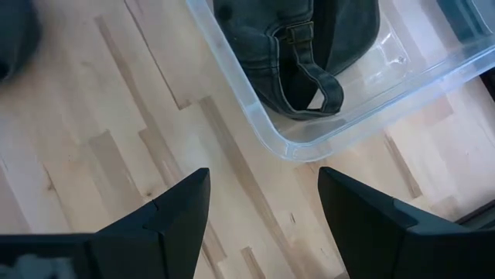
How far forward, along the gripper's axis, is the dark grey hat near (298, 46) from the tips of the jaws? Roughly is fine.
13cm
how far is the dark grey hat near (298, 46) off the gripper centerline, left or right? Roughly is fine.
3cm to the right
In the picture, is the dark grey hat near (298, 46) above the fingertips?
yes
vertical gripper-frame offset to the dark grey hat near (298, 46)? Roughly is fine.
6cm up
